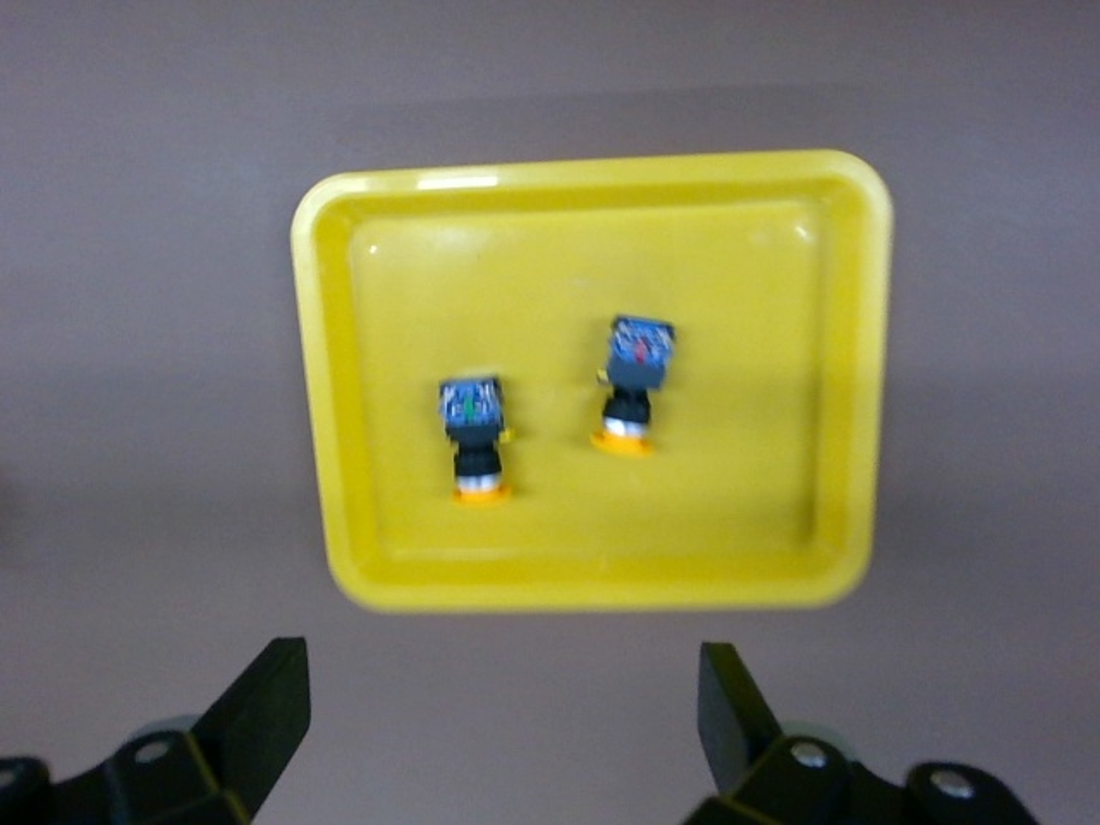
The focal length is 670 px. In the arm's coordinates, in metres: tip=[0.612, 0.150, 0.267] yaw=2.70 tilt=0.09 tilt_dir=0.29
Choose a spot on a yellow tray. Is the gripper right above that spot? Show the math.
Yellow tray: pixel (437, 274)
Spot straight below the gripper: (561, 436)
Offset right in the picture: about -0.075 m
Offset up in the picture: about 0.102 m
Picture right, in the arm's axes = (cos(yaw), sin(yaw)) = (cos(2.70), sin(2.70)) = (-0.904, 0.427)
Picture up, in the arm's axes = (-sin(yaw), cos(yaw)) = (-0.427, -0.904)
Move = offset right * picture right + offset up * picture up = -0.075 * (-0.904, 0.427) + 0.102 * (-0.427, -0.904) = (0.024, -0.124) m
Target = tip + move = (0.612, 0.150) + (0.024, -0.124) = (0.636, 0.026) m
Length of the move = sqrt(0.024^2 + (-0.124)^2) = 0.126 m
Lined up (within 0.02 m)? 0.126 >= 0.02, so no
